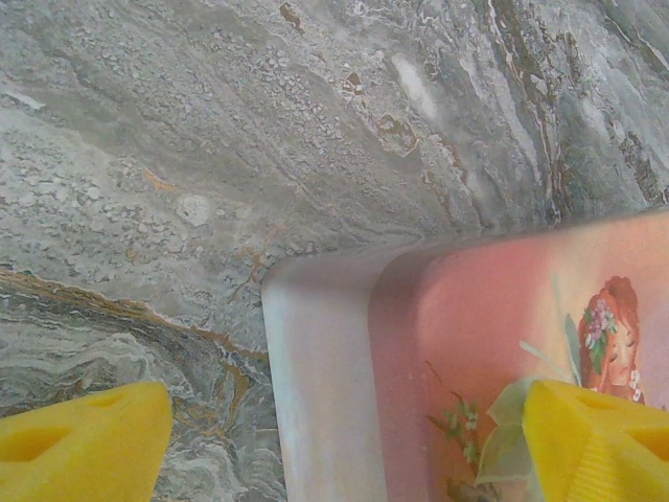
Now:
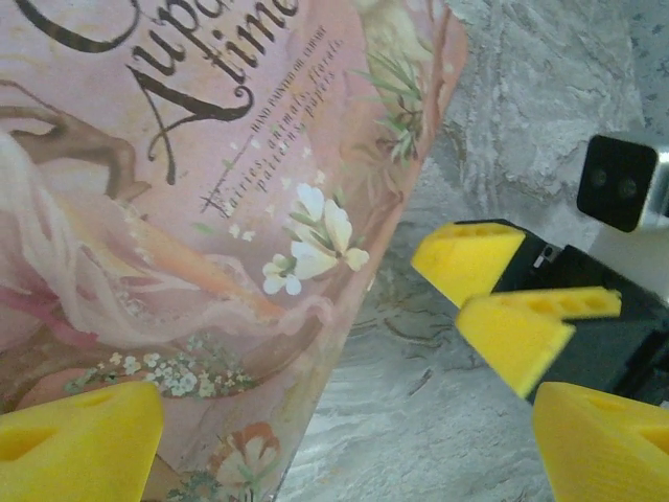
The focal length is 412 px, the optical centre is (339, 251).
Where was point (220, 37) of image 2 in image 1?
out of view
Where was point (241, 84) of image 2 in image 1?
out of view
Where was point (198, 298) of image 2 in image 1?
out of view
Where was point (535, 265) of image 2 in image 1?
out of view
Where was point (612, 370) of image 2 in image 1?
out of view
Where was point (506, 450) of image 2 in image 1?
out of view
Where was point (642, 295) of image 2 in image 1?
out of view
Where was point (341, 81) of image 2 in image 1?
out of view
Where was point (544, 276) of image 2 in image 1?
out of view
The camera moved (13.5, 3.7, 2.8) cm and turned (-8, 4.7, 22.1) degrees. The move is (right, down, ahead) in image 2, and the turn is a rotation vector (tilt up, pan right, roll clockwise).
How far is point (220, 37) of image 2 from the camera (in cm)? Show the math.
In image 1: out of view, so can't triangulate
Estimated depth ≈ 11.3 cm
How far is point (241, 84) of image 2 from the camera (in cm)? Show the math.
In image 1: out of view, so can't triangulate
Estimated depth ≈ 11.5 cm
